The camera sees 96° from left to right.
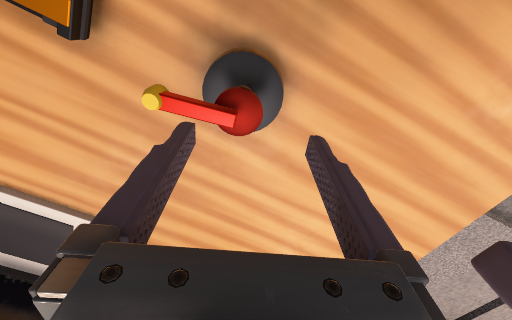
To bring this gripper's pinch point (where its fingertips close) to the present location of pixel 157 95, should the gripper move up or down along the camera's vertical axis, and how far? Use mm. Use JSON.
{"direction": "up", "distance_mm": 38}

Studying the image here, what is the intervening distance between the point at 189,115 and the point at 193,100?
0.013m

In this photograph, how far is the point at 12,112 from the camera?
1.052ft

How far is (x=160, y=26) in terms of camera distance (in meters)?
0.262

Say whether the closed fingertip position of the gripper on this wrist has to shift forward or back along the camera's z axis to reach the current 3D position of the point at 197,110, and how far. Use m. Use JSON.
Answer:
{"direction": "forward", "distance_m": 0.030}

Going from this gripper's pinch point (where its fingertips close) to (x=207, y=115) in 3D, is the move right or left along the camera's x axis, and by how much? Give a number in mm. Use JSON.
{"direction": "left", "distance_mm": 39}

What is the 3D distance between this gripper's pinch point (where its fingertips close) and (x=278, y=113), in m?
0.155

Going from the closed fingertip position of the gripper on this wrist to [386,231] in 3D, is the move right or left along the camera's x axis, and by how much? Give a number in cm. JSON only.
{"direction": "right", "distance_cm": 5.3}

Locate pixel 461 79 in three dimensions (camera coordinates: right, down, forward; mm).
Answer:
(252, -99, 283)

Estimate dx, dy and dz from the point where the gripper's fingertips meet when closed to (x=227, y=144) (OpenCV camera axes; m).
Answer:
(-0.039, -0.008, 0.170)

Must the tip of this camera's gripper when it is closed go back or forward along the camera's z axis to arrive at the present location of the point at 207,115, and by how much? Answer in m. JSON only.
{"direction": "forward", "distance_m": 0.032}

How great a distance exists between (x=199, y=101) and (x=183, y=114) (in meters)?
0.018

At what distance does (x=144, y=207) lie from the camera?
0.086 m

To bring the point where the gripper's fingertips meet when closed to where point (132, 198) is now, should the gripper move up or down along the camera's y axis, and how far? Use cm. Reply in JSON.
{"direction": "down", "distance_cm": 3.0}

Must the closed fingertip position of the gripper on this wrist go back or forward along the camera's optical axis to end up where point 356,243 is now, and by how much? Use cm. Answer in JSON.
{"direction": "back", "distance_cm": 8.0}

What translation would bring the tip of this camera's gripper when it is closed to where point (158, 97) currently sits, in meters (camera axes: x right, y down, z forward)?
(-0.078, -0.037, 0.023)

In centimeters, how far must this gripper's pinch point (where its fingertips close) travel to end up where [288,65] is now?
15.6

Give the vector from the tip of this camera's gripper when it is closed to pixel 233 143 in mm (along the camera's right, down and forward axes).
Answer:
(-30, -9, 169)

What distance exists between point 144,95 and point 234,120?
0.076 metres

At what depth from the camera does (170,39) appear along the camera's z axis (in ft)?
0.881
